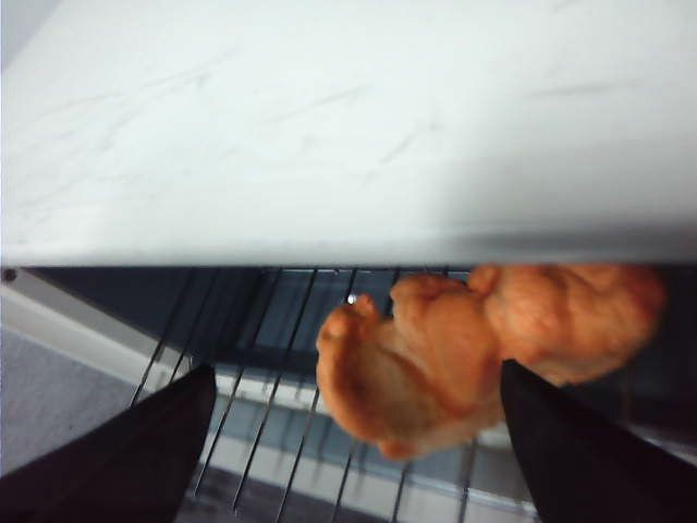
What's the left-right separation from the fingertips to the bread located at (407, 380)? 0.014 m right
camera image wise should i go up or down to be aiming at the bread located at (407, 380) down
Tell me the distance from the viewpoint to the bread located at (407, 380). 0.149 m
